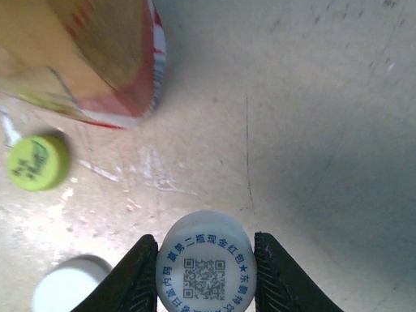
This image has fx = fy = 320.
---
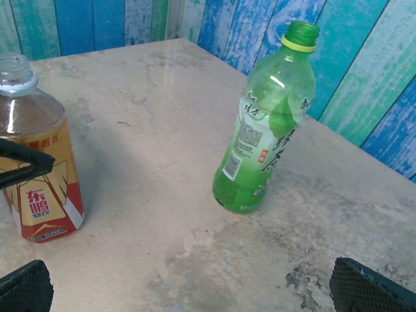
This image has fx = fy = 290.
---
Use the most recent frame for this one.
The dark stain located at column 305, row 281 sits 31.8 cm from the camera.
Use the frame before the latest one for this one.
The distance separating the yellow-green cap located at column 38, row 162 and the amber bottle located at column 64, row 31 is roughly 11.6 cm.
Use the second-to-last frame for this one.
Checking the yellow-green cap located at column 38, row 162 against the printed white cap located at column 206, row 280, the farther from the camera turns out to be the yellow-green cap.
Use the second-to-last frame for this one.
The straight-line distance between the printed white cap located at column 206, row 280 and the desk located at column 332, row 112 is 11.6 cm.
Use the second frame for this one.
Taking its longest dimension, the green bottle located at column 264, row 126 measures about 21.4 cm.
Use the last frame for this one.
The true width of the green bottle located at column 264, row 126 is 6.1 cm.
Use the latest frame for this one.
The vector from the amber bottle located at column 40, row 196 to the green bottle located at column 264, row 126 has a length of 21.5 cm.
